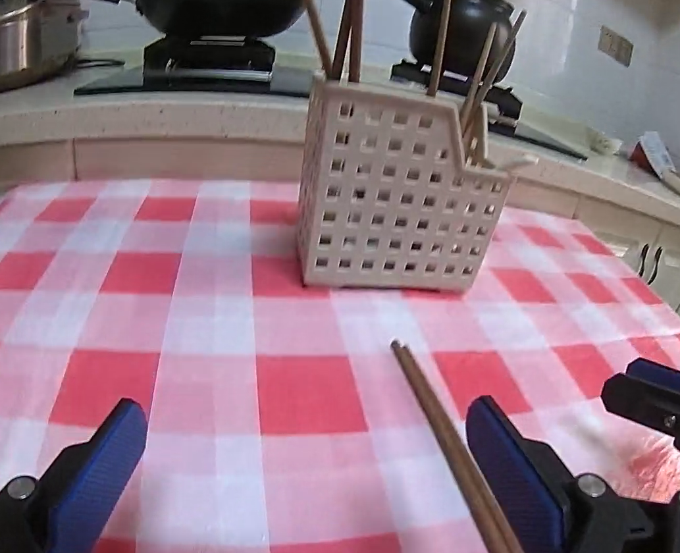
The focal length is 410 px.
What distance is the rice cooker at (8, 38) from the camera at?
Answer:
Looking through the camera, the rice cooker at (8, 38) is about 43.0 centimetres away.
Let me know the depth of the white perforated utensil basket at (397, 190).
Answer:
Along the camera's viewing axis, the white perforated utensil basket at (397, 190) is 26.4 centimetres out.
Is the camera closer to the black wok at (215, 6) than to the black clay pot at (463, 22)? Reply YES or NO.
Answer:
YES
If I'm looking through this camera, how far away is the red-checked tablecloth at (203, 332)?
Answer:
The red-checked tablecloth at (203, 332) sits 24.0 centimetres from the camera.
